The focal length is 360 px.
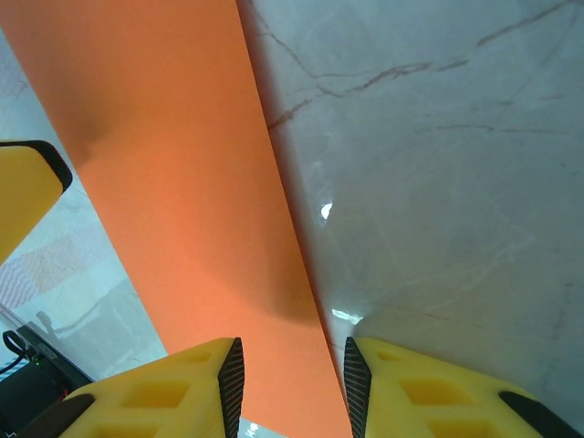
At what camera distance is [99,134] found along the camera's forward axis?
0.12 m

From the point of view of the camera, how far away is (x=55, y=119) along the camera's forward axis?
13.6cm

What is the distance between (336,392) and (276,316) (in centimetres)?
2.9

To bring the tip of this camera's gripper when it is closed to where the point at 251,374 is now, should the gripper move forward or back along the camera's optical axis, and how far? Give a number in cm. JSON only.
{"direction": "forward", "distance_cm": 4.3}

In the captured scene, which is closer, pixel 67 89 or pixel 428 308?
pixel 428 308

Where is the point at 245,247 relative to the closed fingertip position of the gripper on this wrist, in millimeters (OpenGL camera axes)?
(-13, 27, -8)

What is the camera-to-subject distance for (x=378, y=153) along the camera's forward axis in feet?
0.21

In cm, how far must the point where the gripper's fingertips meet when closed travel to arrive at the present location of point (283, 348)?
2.1

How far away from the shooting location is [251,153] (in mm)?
83

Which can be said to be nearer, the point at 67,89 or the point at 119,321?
the point at 67,89

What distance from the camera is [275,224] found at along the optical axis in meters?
0.09

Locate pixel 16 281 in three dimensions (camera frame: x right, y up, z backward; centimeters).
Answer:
(-27.1, -6.1, -35.5)

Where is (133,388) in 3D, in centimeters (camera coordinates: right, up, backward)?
(-2.8, -3.1, -6.6)

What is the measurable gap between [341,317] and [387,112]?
0.05 m

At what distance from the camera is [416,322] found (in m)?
0.08

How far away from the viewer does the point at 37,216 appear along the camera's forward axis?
0.09m

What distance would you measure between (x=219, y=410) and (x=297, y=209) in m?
0.04

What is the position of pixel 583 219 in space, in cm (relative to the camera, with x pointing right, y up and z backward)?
(4.2, 0.0, -5.0)

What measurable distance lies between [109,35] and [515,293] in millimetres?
111

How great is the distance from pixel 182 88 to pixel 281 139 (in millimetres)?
30

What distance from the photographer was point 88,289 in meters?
0.21

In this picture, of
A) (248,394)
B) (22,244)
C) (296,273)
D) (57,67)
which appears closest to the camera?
(296,273)

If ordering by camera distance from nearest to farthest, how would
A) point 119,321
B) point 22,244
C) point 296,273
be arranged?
point 296,273, point 119,321, point 22,244

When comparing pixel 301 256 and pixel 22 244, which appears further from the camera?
pixel 22 244

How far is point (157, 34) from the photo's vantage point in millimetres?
83

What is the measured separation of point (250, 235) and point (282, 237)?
0.01 m

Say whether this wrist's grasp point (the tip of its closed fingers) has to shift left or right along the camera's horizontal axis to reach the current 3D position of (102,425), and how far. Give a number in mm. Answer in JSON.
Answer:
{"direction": "left", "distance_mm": 30}
